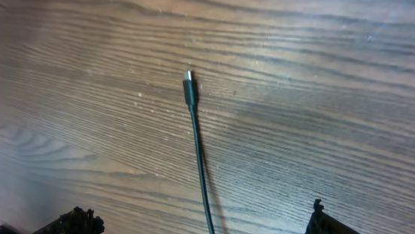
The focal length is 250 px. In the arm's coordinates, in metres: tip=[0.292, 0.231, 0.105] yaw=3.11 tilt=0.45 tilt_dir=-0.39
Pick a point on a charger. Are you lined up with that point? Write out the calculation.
Charger: at (189, 88)
Going straight down, the gripper lands at: (262, 142)
Gap right in the picture ≈ -0.060 m
Gap up in the picture ≈ 0.039 m
Picture right, in the arm's axes = (cos(yaw), sin(yaw)) = (cos(3.11), sin(3.11)) = (-1.000, 0.032)
Picture up, in the arm's axes = (-sin(yaw), cos(yaw)) = (-0.032, -1.000)
Move = gap right × picture right + gap up × picture up = -0.060 × (-1.000, 0.032) + 0.039 × (-0.032, -1.000) = (0.059, -0.041) m
Target = tip + move = (0.292, 0.231) + (0.059, -0.041) = (0.351, 0.190) m
Distance to move = √(0.059² + (-0.041)²) = 0.072 m
Lined up (within 0.02 m)? 0.072 ≥ 0.02, so no
